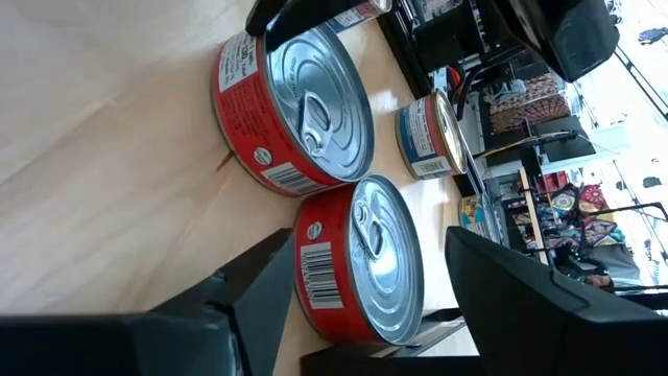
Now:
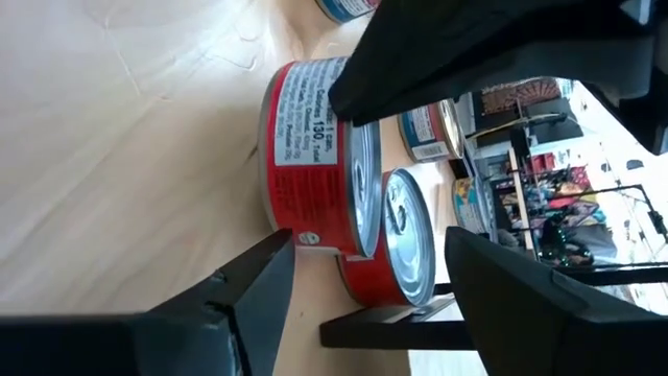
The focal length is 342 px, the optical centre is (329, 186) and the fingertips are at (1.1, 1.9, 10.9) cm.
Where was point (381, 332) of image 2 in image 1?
[367, 366]
